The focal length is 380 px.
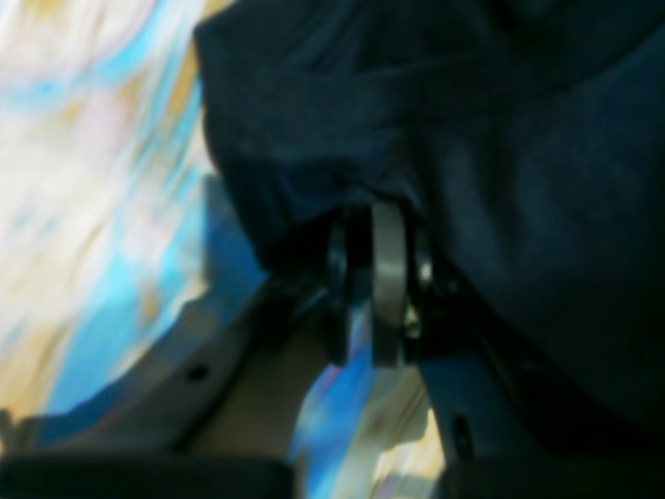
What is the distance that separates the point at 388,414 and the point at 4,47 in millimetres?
142

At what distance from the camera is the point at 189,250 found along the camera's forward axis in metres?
0.109

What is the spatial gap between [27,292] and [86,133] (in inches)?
1.72

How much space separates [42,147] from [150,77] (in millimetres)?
30

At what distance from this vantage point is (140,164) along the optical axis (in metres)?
0.103

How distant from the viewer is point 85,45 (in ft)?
0.314

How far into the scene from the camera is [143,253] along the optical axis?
0.353 ft

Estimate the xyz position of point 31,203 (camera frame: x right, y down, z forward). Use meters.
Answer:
(-0.072, -0.011, 0.100)

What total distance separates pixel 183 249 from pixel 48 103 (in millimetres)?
45

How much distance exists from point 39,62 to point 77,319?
64 mm

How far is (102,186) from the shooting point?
10.2 cm

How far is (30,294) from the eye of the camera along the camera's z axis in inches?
4.15

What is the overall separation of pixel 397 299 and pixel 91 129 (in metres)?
0.085

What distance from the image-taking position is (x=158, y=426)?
0.055 meters

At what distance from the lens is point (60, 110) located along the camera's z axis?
0.319ft

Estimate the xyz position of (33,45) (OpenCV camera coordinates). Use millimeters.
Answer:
(-68, -47, 94)

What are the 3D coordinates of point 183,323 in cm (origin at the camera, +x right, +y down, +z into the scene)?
(-4.2, 2.1, 11.3)

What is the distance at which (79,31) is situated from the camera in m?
0.095
